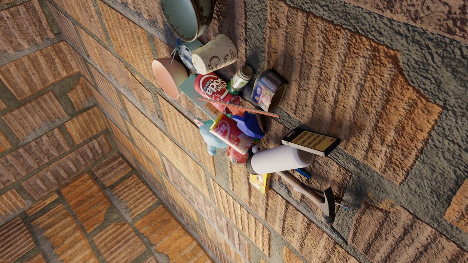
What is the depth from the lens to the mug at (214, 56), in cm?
87.8
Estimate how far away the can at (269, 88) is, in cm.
80.4
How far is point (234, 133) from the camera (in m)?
0.943
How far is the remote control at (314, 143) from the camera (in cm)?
78.4
